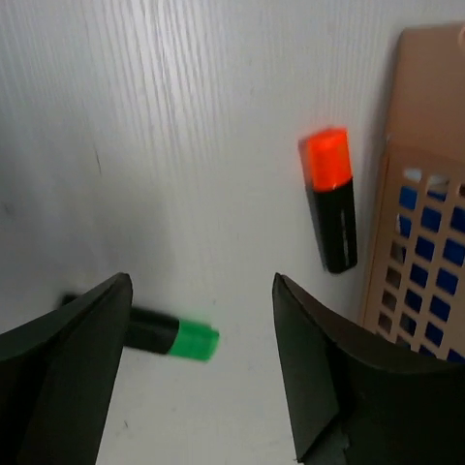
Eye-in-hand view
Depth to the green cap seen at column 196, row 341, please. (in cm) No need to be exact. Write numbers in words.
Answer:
Twenty-five centimetres.
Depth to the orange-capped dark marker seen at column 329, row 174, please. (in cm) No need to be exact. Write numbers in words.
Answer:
Twenty-four centimetres.
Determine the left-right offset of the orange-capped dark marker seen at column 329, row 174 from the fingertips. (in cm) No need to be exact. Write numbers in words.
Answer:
Right: eight centimetres.
